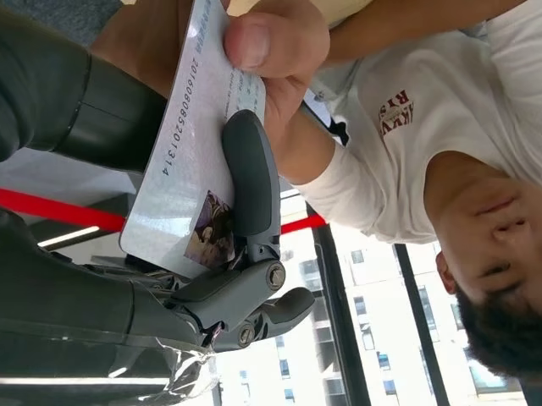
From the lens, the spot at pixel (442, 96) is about 25.0 in away.
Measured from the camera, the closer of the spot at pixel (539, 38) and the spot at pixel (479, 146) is the spot at pixel (539, 38).
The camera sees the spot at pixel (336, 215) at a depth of 28.3 in.
